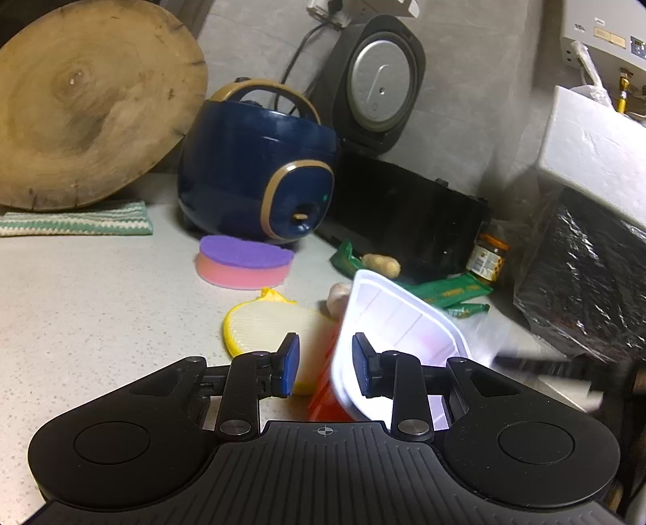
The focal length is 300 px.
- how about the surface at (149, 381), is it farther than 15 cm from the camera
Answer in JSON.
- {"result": false}
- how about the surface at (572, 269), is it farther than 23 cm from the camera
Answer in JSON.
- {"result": true}
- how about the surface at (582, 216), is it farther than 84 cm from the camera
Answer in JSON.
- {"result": false}
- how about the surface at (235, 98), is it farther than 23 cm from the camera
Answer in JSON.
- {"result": true}
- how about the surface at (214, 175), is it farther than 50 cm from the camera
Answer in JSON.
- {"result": false}
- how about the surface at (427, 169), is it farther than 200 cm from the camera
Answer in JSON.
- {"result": false}
